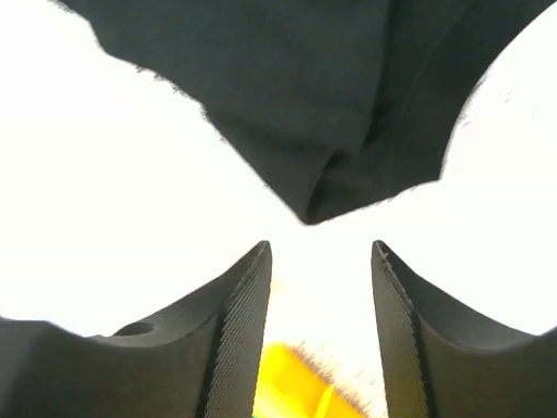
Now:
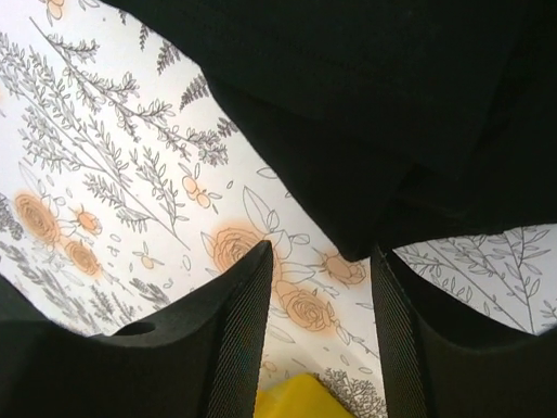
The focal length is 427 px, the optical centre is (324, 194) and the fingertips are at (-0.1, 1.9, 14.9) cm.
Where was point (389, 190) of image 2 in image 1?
[323, 170]
